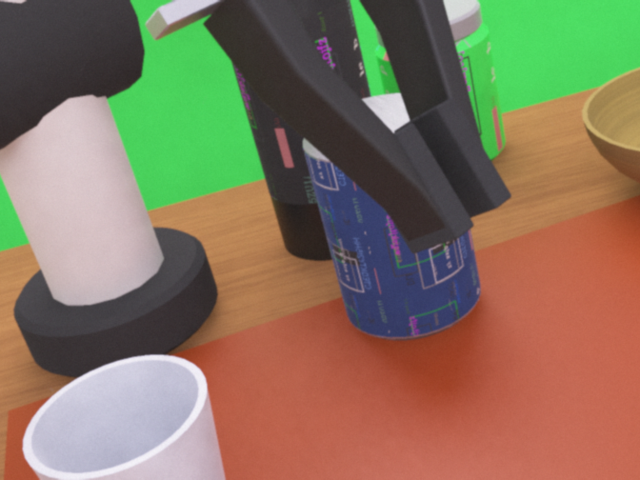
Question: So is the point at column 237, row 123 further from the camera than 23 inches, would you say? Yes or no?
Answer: yes

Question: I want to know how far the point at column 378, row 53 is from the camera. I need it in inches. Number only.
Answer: 25.4

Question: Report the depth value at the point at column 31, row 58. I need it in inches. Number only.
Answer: 18.3

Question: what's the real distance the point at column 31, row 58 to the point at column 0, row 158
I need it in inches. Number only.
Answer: 2.7

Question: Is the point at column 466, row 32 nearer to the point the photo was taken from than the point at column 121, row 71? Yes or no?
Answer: no

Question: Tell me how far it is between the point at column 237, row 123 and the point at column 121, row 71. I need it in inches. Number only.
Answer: 15.7

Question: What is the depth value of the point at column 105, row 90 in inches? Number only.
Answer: 20.1

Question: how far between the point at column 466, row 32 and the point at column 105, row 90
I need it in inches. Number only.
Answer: 9.3

